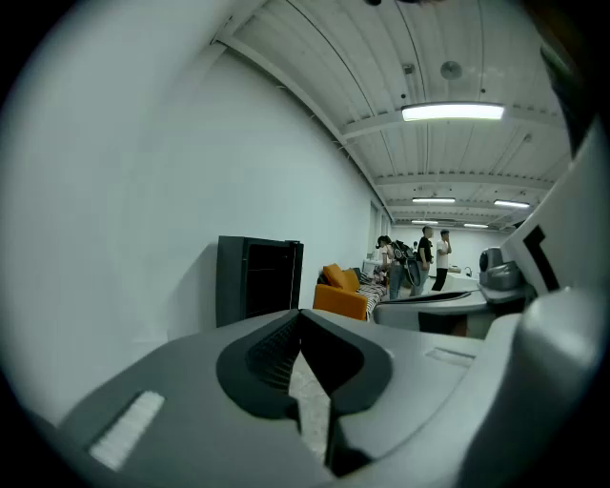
how far away is the spot at pixel (323, 233) from the camera in this shot
Report lengths in m. -> 1.89
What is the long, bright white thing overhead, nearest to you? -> It's a ceiling light.
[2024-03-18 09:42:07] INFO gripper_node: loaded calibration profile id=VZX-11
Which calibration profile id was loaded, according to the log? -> VZX-11
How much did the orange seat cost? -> I can't tell its price from the photo.
i need the depth for the spot at pixel (330, 143)
Report lengths in m. -> 1.88
Say the depth of the dark cabinet at (258, 277). Report lengths in m. -> 1.06
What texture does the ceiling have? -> It has a ribbed texture, with long parallel ridges running along it.
